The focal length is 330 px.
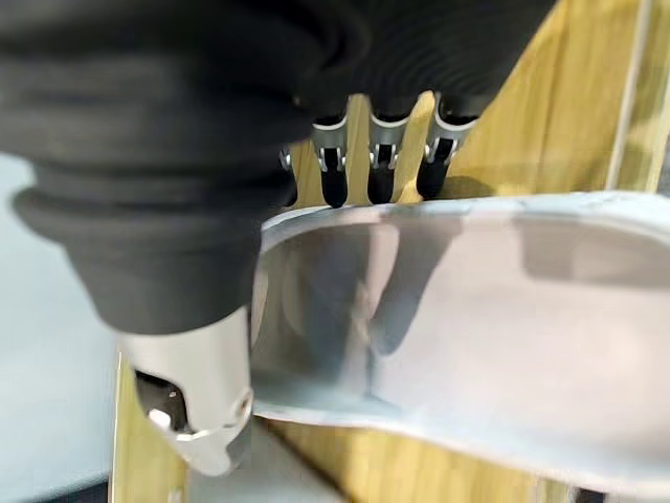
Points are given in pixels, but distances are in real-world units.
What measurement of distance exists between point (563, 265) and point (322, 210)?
0.257 feet

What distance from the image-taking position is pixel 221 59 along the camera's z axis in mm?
43

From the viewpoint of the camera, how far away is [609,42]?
0.381 ft

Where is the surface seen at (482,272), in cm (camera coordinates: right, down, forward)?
(5.6, 0.2, 11.4)

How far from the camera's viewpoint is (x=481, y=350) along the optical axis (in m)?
0.114

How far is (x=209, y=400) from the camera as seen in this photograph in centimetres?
6.0

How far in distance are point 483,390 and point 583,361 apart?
0.100 ft

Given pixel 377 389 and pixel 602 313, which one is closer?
pixel 602 313

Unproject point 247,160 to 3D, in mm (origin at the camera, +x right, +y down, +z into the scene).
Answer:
(-10, -15, 46)

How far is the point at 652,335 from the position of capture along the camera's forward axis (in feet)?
0.302

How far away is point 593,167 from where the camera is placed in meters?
0.124

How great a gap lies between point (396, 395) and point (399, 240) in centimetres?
5.9

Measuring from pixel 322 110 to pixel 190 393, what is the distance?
5.6cm

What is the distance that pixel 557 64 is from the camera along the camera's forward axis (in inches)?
4.14

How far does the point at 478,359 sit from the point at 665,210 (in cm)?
6.6

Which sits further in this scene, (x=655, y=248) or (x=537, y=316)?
(x=537, y=316)

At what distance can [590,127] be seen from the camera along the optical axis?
0.121m

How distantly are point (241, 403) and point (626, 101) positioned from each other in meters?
0.161

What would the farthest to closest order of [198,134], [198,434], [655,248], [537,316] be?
1. [537,316]
2. [655,248]
3. [198,434]
4. [198,134]

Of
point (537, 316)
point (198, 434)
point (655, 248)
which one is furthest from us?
point (537, 316)

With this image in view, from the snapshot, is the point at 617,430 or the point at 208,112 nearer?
the point at 208,112

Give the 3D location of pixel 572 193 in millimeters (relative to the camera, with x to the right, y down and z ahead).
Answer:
(84, -25, 110)

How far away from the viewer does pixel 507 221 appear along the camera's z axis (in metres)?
0.104
